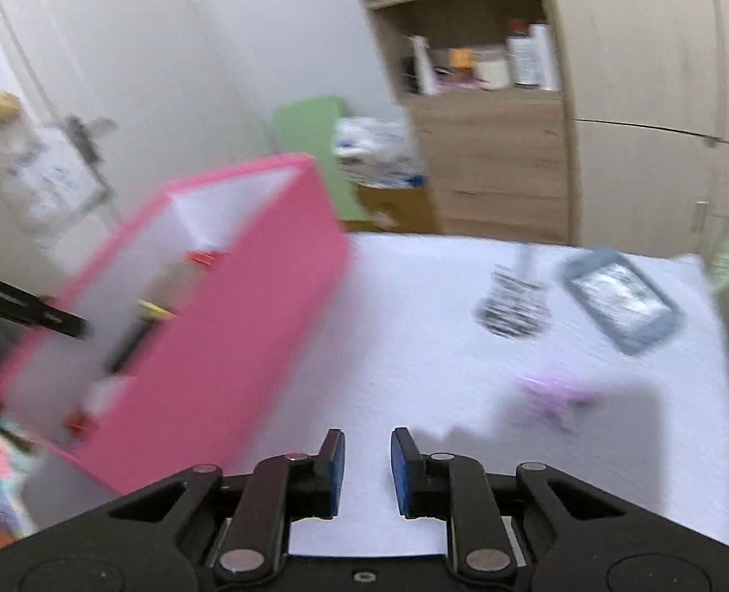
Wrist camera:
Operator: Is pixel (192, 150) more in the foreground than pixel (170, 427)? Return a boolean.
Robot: False
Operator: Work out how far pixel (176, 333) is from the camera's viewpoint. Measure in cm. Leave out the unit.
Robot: 21.5
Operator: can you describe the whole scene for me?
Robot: a black two-fingered gripper is over a white table, with a big pink box of mixed items on the left. a few blurry things lie on the table to the right, including a small pinkish-purple one and a grey-blue one. behind it are wooden cabinets with bottles and jars on a shelf, and a pale door.
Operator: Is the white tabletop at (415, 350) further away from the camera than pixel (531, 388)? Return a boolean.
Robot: True
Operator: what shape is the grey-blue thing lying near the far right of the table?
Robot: it's roughly a rectangle with rounded corners.
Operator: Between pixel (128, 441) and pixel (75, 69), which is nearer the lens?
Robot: pixel (128, 441)
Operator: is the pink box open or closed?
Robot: open at the top
